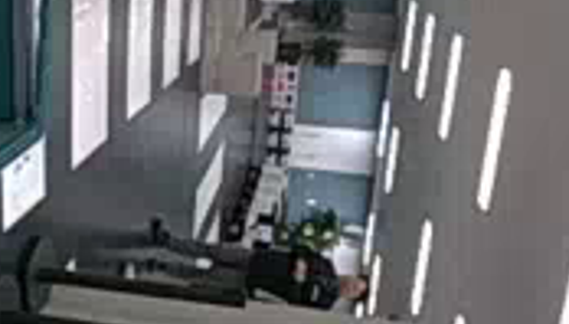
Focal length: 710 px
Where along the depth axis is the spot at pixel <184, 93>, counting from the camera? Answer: 5.84 meters from the camera.
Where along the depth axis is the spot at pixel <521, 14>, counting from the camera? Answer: 6.18 meters from the camera.
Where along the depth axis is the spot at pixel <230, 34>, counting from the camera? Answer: 7.66 meters from the camera.
